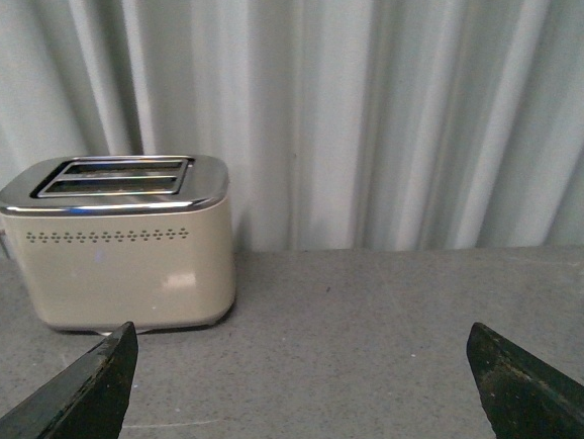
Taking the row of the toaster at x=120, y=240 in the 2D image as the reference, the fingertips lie below it.
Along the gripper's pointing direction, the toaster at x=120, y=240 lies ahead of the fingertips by 11.5in.
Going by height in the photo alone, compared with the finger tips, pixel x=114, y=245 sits higher.
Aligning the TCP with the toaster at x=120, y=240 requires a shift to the left.
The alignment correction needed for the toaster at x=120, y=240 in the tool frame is 6.2in to the left and 5.5in down.
